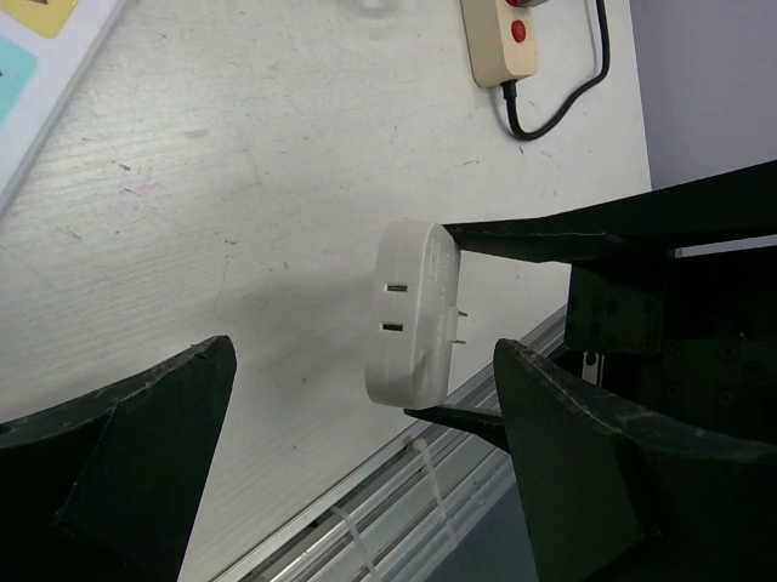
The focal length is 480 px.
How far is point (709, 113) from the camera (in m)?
0.560
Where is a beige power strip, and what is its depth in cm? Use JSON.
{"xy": [500, 27], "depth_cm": 33.3}
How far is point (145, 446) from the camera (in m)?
0.096
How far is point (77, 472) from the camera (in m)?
0.075
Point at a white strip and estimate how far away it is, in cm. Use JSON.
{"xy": [338, 512], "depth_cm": 29.3}
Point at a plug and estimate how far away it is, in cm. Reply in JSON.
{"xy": [414, 318], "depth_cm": 15.3}
